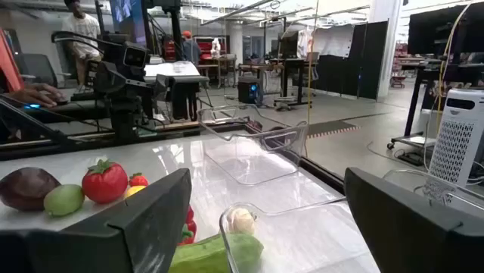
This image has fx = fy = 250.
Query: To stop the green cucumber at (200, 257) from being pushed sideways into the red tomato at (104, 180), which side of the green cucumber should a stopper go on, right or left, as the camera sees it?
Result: left
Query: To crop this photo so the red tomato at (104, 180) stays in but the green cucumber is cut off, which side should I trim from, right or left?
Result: right
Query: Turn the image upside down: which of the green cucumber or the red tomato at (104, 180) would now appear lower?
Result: the red tomato
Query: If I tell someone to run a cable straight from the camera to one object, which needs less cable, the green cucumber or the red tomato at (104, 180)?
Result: the green cucumber
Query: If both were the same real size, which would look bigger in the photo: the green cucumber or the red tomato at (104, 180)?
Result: the green cucumber
